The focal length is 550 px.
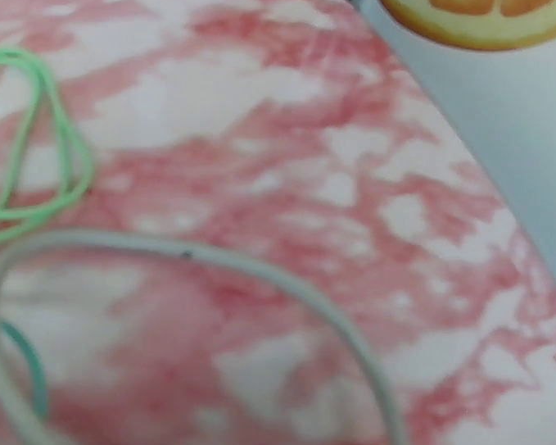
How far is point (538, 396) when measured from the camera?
0.219 meters

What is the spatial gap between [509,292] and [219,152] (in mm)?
157

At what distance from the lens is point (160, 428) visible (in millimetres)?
165

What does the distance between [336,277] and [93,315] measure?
98 mm

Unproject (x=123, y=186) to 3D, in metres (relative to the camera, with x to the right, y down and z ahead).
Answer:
(-0.064, -0.016, 0.223)

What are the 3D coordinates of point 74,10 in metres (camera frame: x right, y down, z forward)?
(-0.120, -0.134, 0.300)

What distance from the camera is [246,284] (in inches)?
8.28

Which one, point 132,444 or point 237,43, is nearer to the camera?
point 132,444

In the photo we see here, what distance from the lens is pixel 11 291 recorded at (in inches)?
7.04

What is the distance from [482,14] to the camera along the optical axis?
365 mm

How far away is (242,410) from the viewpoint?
17.8cm

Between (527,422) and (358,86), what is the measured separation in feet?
0.689

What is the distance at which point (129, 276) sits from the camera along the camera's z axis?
0.647 feet

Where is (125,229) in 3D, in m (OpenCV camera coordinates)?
(-0.060, 0.002, 0.211)

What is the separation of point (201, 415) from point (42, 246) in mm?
87

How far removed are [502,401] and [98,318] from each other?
0.553 ft

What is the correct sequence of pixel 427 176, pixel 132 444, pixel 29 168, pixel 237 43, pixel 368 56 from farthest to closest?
pixel 368 56, pixel 237 43, pixel 427 176, pixel 29 168, pixel 132 444

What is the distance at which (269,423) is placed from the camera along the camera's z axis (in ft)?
0.583

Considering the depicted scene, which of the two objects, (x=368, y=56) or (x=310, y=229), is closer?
(x=310, y=229)

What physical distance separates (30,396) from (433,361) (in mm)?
155

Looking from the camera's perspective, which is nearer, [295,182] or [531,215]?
[295,182]

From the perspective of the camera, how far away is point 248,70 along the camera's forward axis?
30.0 centimetres

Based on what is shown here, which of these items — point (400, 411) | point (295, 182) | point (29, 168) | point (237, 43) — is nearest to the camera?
point (400, 411)
